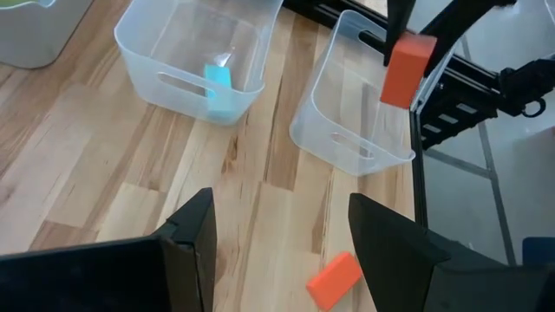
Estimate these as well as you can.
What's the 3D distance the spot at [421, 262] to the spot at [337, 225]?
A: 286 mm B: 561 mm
A

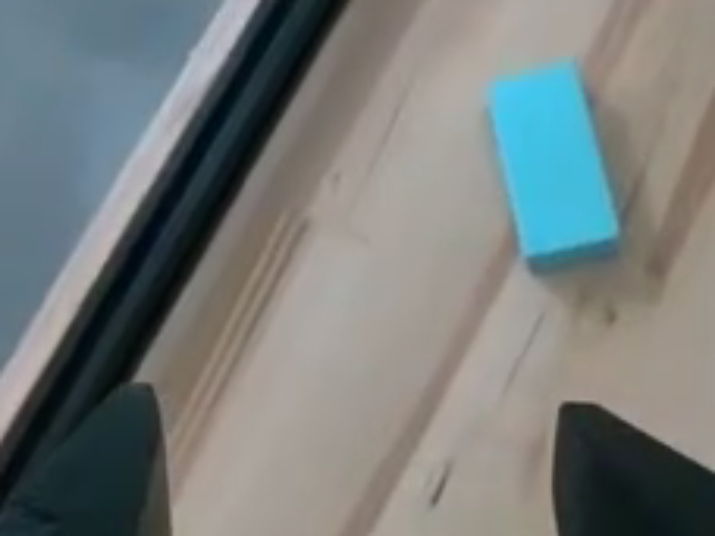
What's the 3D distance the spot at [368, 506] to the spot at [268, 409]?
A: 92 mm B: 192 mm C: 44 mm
C

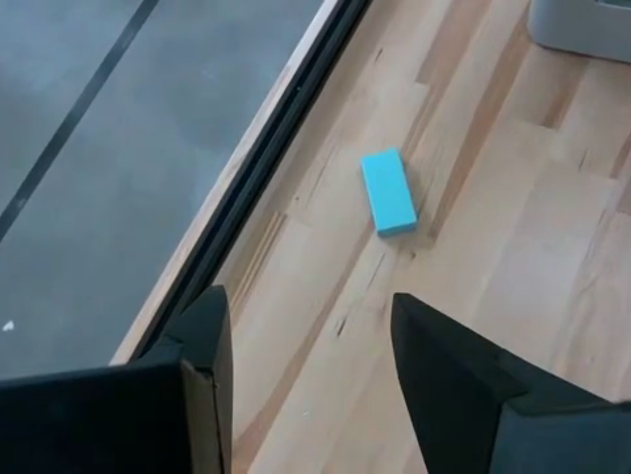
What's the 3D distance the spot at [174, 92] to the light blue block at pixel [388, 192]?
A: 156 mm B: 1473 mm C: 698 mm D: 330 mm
B

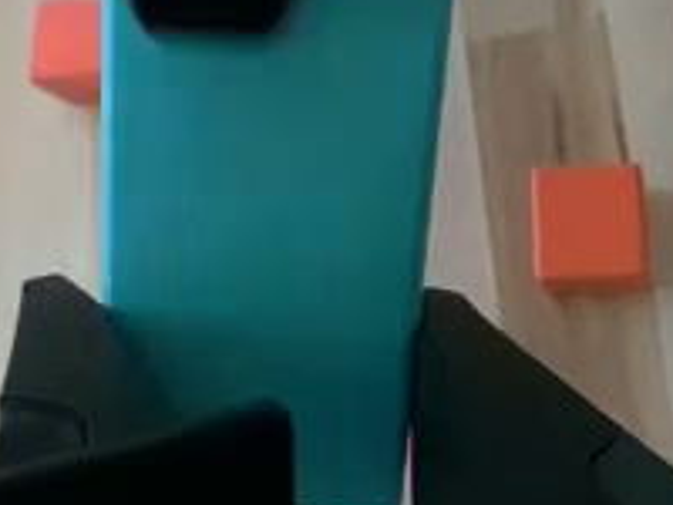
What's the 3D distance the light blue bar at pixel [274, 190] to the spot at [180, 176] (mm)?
8 mm.

